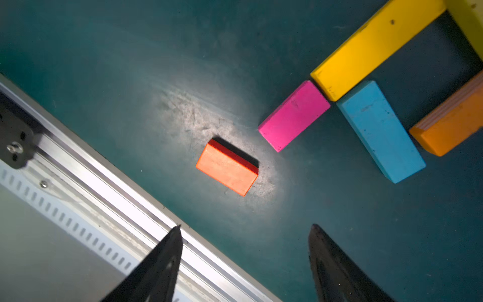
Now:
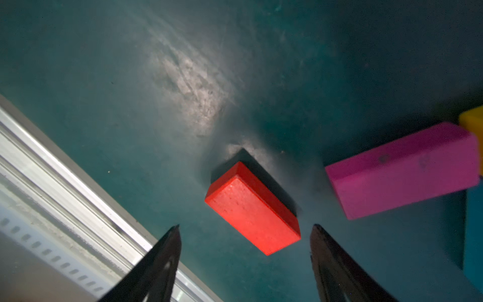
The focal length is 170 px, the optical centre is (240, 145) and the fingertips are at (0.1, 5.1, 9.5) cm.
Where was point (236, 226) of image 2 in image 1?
[217, 178]
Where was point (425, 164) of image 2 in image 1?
[297, 104]
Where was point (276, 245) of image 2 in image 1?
[246, 186]
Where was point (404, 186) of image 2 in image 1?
[294, 120]
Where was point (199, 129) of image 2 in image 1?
[185, 127]
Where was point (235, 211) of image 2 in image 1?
[214, 167]
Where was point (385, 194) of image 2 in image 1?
[287, 128]
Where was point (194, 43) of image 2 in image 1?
[172, 83]
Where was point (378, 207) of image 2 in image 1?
[288, 138]
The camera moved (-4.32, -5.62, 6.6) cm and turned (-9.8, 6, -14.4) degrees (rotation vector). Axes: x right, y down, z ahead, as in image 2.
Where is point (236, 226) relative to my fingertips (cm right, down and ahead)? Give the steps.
Match in image 1: (217, 178)
Lens distortion: small
Without the rotation = (217, 178) rotated by (9.8, -6, 14.4) degrees = (195, 140)
Parallax in y = 140 - 226 = -86 px
Pixels from centre = 140 - 145 = -5 px
Depth = (focal length * move down - pixels from centre * move ahead) / parallax = (170 * (-5.62) - (-5) * 6.6) / (-86) = (-955.4 - (-33)) / (-86) = -922.4 / (-86) = 10.7 cm
Right of the camera ~ -0.3 cm
Down from the camera ~ 4.8 cm
From the fingertips = (right, down, depth) - fingertips = (-0.3, 4.8, 10.7) - (0.1, 5.1, 9.5) = (-0.4, -0.3, 1.2) cm
Between the fingers? maybe
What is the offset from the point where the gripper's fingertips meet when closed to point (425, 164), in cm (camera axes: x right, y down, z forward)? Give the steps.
Match in image 1: (297, 104)
Lens distortion: small
Without the rotation = (297, 104) rotated by (9.8, -6, 14.4) degrees = (292, 88)
Parallax in x = 292 - 425 = -133 px
Pixels from centre = 292 - 240 = 52 px
Depth = (focal length * move right - pixels from centre * move ahead) / parallax = (170 * (-4.32) - 52 * 6.6) / (-133) = (-734.4 - 343.2) / (-133) = -1077.6 / (-133) = 8.1 cm
Right of the camera = (x - centre x) * depth / focal length = (425 - 240) * 8.1 / 170 = 8.8 cm
Down from the camera = (y - centre y) * depth / focal length = (164 - 145) * 8.1 / 170 = 0.9 cm
From the fingertips = (right, down, depth) - fingertips = (8.8, 0.9, 8.1) - (0.1, 5.1, 9.5) = (8.7, -4.2, -1.4) cm
Between the fingers? no
